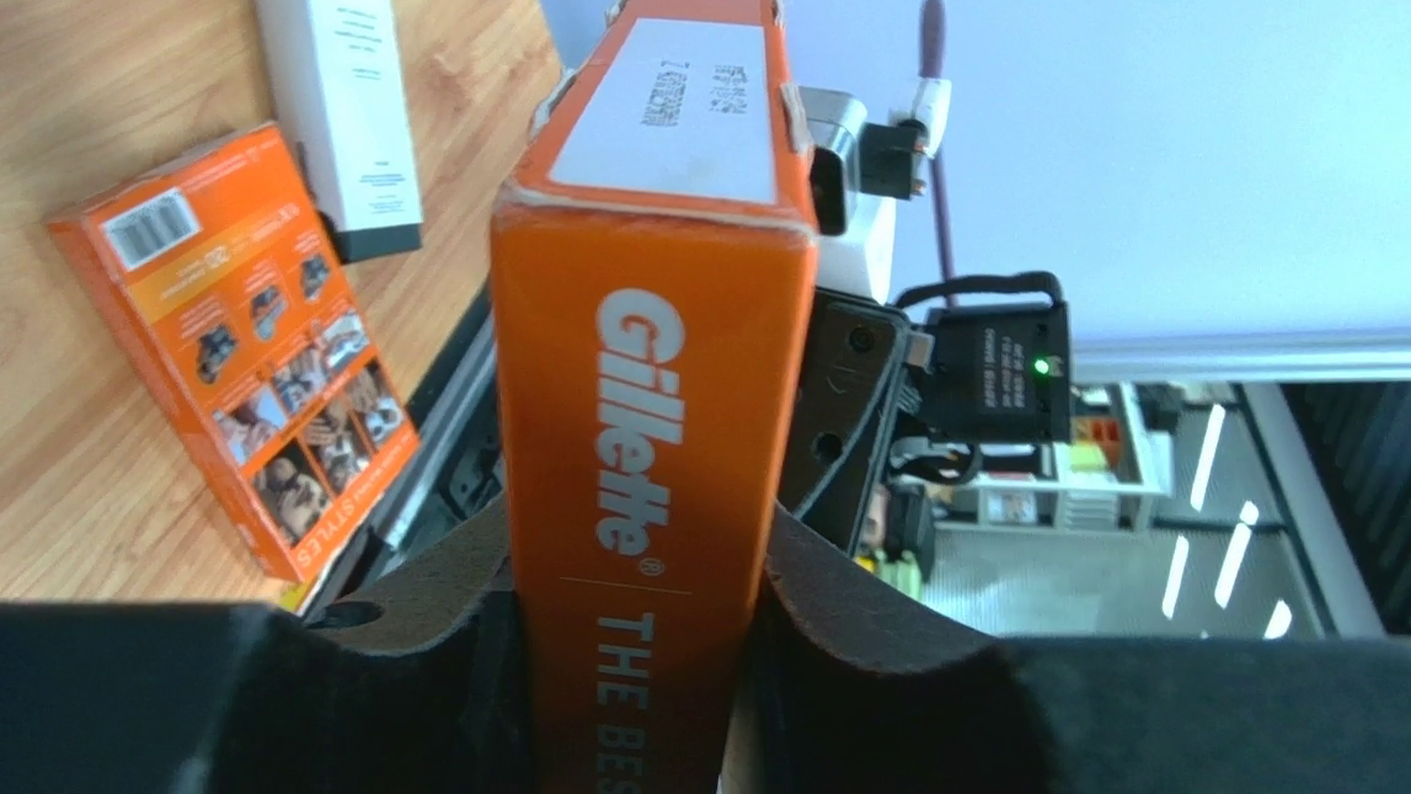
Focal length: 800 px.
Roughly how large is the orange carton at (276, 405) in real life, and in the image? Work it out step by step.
Actual size ≈ 17.6 cm
Edge pixels: (158, 170), (344, 541)
Size in pixels = √((344 − 158)² + (541 − 170)²) = 415 px
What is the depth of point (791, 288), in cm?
6.4
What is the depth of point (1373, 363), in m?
0.686
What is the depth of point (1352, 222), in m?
0.632
